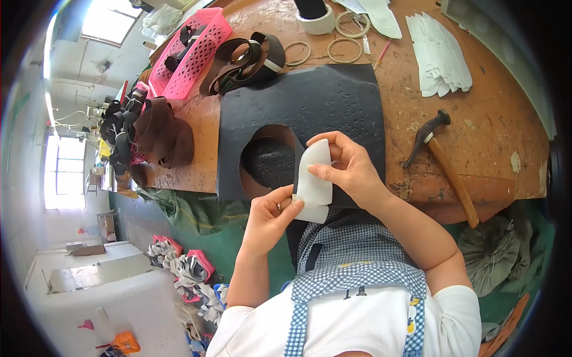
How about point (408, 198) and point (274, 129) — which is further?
point (274, 129)

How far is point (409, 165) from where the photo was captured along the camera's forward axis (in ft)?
0.95

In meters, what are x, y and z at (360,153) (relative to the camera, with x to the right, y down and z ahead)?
(0.108, -0.039, 0.237)

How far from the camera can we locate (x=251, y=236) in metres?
0.26

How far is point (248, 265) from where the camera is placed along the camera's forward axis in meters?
0.28

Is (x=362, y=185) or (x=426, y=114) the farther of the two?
(x=426, y=114)

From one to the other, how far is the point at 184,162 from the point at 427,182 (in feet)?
2.19

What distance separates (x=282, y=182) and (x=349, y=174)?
7.33 inches

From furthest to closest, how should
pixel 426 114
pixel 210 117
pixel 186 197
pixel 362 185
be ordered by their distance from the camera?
1. pixel 186 197
2. pixel 210 117
3. pixel 426 114
4. pixel 362 185

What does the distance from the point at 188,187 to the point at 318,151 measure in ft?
1.60

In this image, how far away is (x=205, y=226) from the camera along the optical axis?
3.048ft

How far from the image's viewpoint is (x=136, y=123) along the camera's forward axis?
1.384 feet

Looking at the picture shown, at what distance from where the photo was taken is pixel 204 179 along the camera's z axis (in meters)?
0.53

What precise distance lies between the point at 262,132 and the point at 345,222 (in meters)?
0.30

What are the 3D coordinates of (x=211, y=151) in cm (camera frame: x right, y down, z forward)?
(-21.4, -9.1, 51.6)

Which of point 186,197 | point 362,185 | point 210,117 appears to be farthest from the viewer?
point 186,197

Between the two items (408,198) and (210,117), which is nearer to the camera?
(408,198)

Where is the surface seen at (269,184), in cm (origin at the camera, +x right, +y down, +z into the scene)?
(-2.9, 0.6, 40.7)

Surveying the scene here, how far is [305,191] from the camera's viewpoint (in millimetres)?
280

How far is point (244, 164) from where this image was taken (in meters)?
0.44

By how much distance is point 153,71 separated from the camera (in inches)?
22.94

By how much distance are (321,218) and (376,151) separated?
0.525 ft

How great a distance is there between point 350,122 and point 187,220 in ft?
2.98
